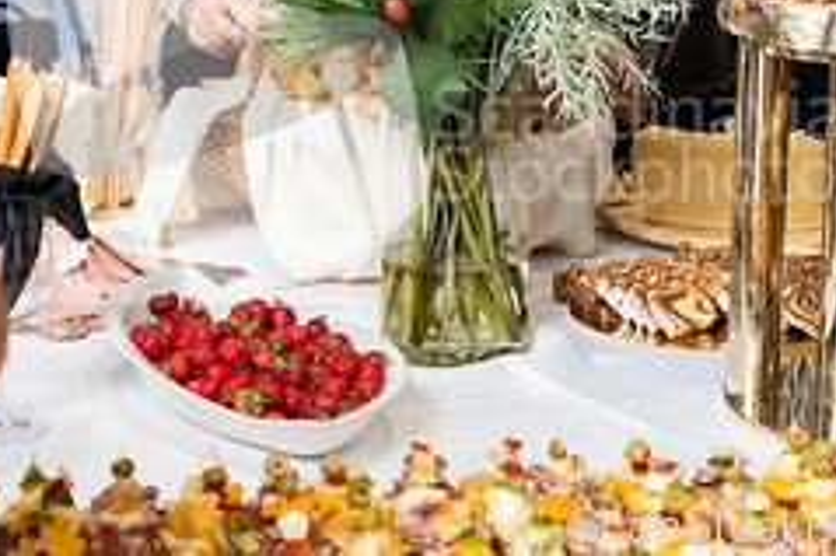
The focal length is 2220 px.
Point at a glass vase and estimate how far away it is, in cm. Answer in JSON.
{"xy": [456, 257], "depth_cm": 201.4}
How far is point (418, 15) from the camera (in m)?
1.936
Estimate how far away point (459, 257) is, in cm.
201.5
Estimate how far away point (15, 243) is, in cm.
176.7
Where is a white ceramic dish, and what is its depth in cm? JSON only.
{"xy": [225, 417], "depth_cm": 178.2}
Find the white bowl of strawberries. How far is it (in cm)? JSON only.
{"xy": [253, 361], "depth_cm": 184.0}
